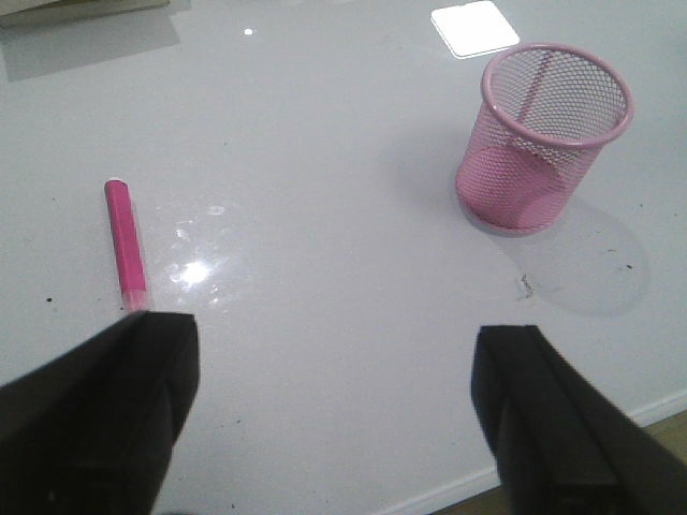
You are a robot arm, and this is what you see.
Measured from the camera, the point at x=319, y=302 is 34.8 centimetres away.
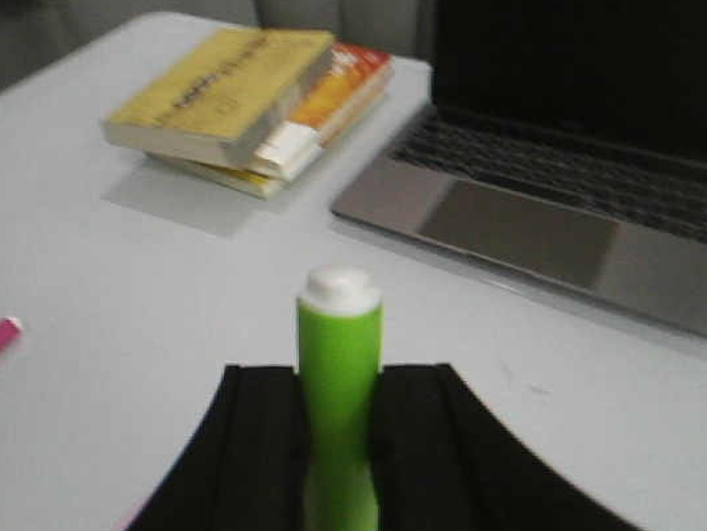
Measured from the camera, the point at x=366, y=55 is 68.5 centimetres away.
